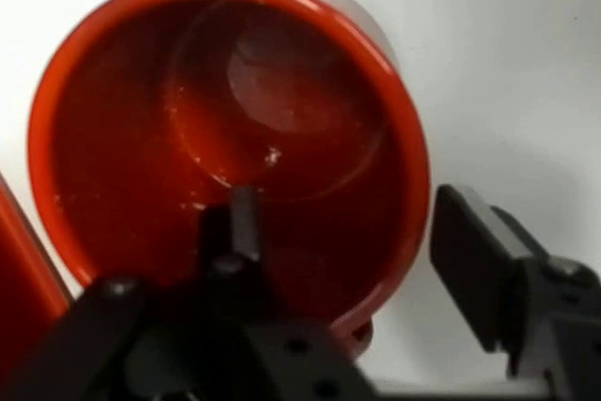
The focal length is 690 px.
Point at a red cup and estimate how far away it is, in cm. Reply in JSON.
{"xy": [221, 85], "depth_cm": 21.1}
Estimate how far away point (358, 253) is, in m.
0.176
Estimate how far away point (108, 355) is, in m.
0.100
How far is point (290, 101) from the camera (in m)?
0.208
